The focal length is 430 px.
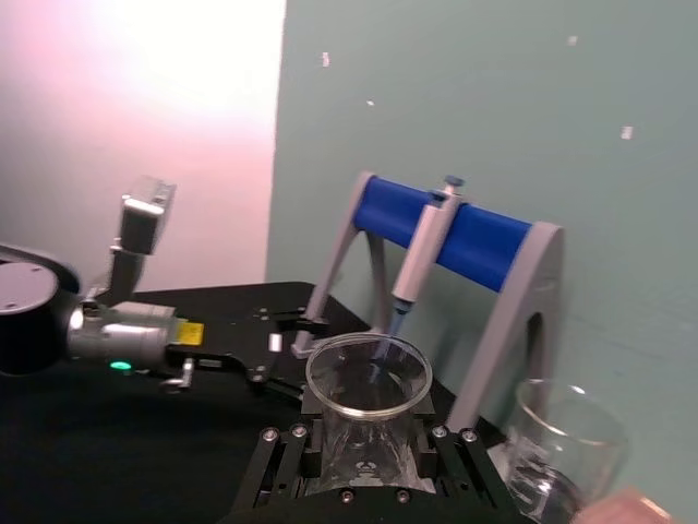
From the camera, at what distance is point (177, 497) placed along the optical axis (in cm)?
37.0

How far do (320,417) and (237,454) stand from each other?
12.65 inches

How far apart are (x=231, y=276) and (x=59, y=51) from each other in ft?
1.926

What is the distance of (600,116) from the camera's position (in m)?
0.407

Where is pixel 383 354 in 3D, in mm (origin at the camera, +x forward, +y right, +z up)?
(176, 15, -38)

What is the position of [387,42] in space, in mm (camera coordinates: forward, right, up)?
(673, 65, 347)

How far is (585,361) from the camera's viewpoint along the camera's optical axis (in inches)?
17.07

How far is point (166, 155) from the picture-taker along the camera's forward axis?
940mm

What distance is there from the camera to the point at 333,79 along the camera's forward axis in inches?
32.02

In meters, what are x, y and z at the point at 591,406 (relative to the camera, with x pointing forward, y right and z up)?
(0.397, 0.229, -0.135)

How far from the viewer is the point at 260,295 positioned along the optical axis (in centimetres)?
80.4

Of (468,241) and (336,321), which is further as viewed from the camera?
(336,321)

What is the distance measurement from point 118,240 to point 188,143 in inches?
29.08

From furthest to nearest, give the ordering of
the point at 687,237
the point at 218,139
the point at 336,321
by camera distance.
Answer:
the point at 218,139 → the point at 336,321 → the point at 687,237

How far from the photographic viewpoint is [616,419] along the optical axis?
37.3cm

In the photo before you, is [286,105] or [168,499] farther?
[286,105]

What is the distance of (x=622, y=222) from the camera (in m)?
0.396

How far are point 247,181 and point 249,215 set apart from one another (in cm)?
8.6

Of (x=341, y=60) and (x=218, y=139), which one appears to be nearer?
(x=341, y=60)

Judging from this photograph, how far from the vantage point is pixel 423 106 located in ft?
2.006

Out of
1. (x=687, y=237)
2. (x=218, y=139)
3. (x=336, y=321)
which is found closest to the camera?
(x=687, y=237)

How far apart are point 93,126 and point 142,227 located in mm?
732

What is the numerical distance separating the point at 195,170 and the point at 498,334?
2.686ft
